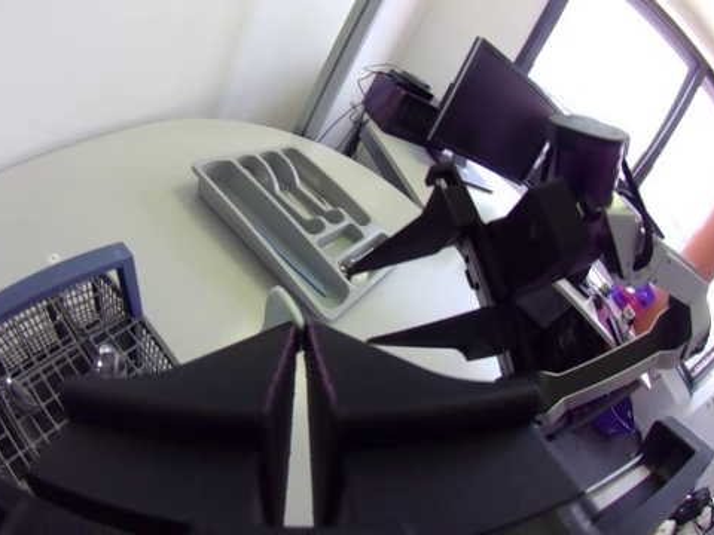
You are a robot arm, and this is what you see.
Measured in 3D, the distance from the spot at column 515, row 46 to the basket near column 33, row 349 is 238.9 cm.
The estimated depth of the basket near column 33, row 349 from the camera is 17.6 cm.
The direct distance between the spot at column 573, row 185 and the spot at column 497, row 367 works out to 55.6 cm.
